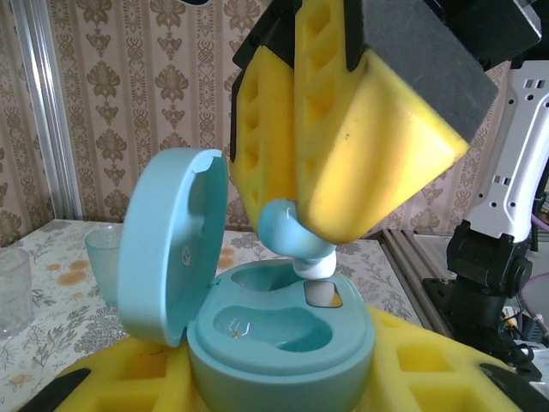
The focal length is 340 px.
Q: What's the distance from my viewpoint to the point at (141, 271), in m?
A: approx. 0.052 metres
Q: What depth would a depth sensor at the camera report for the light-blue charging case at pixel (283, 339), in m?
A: approx. 0.071 metres
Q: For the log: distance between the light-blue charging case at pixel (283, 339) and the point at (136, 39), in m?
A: approx. 0.732 metres
